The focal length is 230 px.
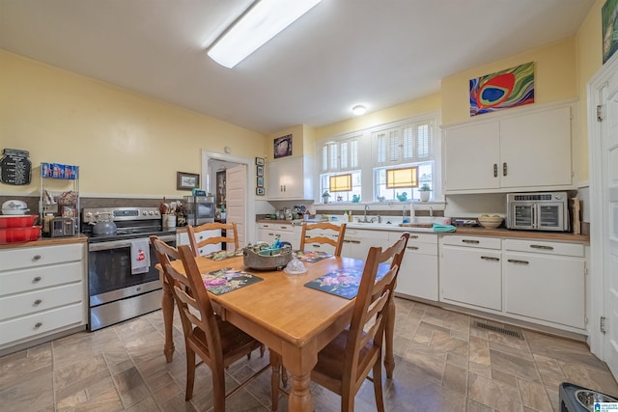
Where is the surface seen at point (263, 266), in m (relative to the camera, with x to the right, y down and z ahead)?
(-0.28, 0.37, 1.38)

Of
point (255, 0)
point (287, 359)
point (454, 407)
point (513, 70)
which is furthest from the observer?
point (513, 70)

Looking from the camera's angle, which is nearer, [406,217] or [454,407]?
[454,407]

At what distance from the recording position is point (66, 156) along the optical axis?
2.42 metres

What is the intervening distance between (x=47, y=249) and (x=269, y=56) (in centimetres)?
259

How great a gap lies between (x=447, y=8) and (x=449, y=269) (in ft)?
7.58

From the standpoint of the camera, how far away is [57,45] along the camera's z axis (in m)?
2.05

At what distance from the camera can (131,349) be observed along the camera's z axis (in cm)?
183

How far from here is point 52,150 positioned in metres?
2.35

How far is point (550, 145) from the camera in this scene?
6.93 ft

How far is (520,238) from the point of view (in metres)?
2.06

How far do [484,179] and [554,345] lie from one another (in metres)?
1.54

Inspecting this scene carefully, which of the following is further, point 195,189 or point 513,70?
point 195,189

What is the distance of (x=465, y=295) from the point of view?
231 centimetres

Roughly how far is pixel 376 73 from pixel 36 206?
3783mm

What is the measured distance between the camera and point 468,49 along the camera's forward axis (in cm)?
216

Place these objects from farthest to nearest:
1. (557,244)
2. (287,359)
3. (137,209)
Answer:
(137,209)
(557,244)
(287,359)

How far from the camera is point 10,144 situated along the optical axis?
2.14 metres

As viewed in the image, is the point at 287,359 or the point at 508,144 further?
the point at 508,144

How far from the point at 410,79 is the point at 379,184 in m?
1.50

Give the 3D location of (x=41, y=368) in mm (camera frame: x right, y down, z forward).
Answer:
(-1931, 1169, 1631)

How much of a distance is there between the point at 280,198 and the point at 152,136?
222cm

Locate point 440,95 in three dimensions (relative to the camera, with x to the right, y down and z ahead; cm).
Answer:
(170, -143, 292)
